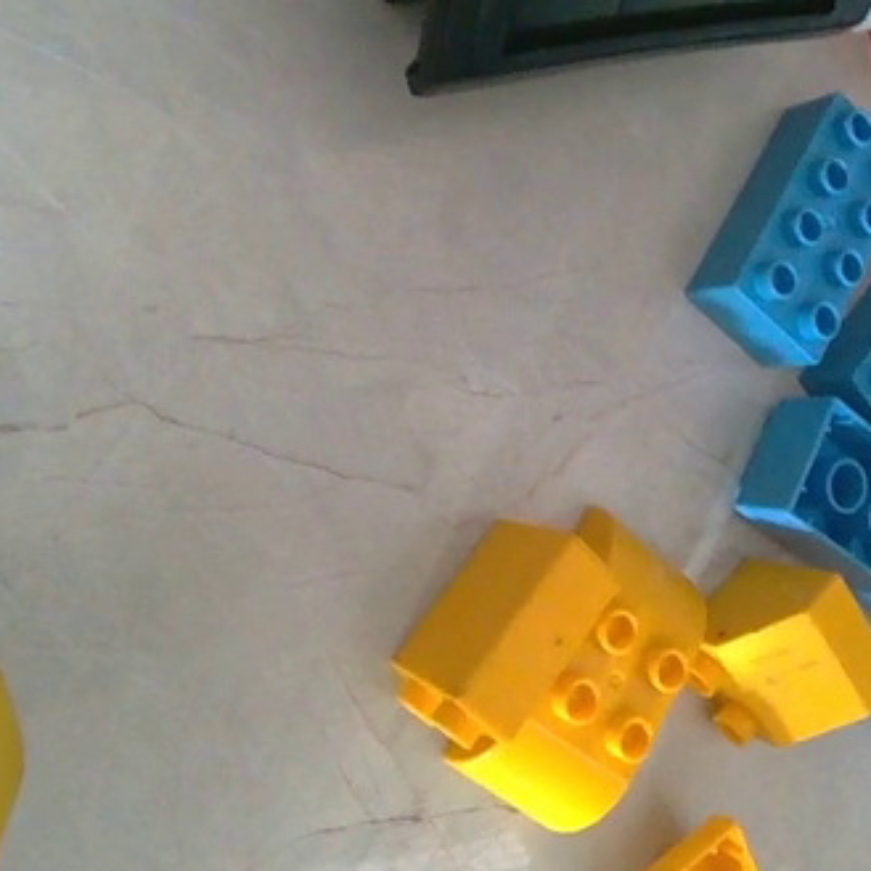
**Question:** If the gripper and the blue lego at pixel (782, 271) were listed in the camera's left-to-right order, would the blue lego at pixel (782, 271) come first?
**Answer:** no

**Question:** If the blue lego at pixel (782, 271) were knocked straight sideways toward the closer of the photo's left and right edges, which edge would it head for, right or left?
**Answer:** right

